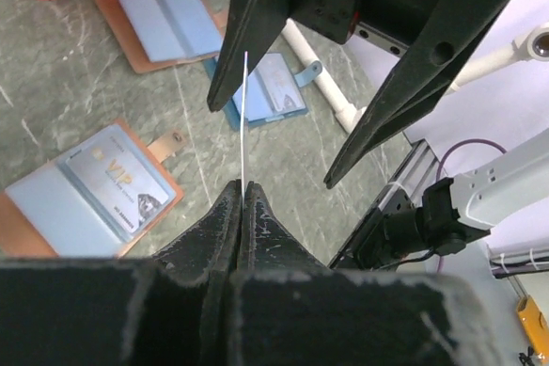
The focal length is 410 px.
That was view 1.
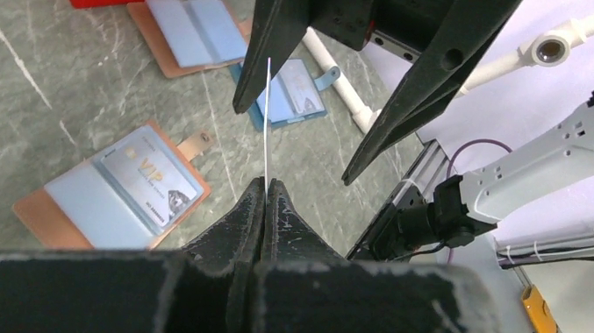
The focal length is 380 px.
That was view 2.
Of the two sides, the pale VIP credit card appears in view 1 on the left.
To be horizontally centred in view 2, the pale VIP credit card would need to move right.
